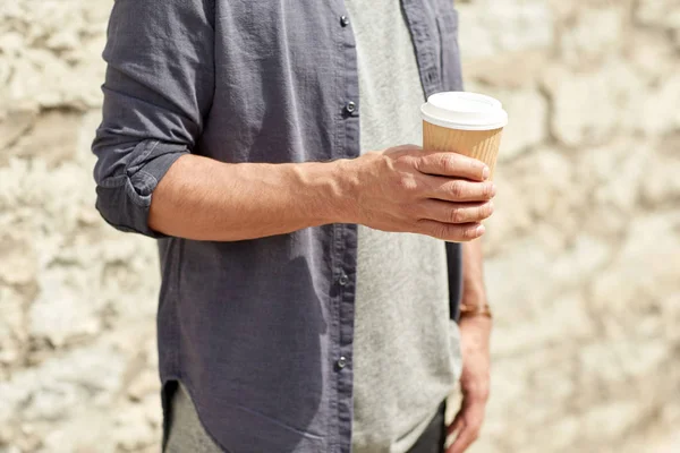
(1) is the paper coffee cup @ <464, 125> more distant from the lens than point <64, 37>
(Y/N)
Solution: N
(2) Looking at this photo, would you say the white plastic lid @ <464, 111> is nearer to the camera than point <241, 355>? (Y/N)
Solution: Y
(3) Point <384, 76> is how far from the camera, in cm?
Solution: 160.5 cm
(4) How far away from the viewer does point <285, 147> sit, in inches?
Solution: 59.6 in
